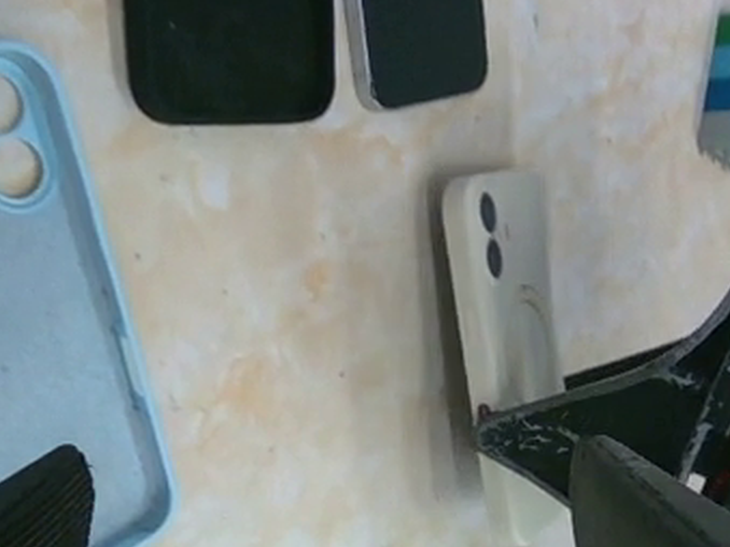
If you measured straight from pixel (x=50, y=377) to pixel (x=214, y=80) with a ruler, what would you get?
approximately 106 millimetres

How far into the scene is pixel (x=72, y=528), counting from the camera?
approximately 131 millimetres

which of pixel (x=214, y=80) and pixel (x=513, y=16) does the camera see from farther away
pixel (x=513, y=16)

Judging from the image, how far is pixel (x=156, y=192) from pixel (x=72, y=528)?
approximately 170 millimetres

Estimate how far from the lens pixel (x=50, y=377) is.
approximately 262 millimetres

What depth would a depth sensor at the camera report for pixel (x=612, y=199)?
approximately 482 millimetres

